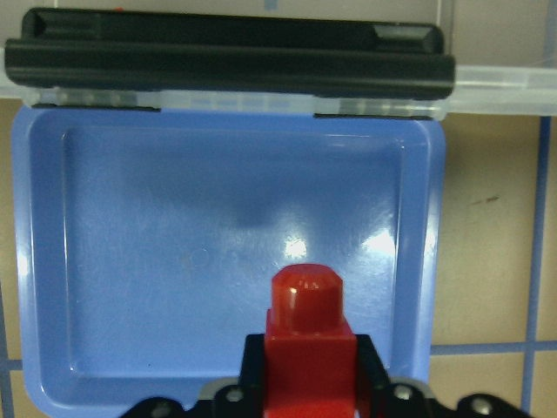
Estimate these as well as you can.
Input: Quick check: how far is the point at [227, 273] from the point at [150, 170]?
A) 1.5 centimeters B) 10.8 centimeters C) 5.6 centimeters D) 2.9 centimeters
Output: B)
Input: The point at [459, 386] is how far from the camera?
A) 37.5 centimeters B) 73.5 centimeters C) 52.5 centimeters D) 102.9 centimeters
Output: A)
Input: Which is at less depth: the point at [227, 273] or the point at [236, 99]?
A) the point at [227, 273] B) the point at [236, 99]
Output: B)
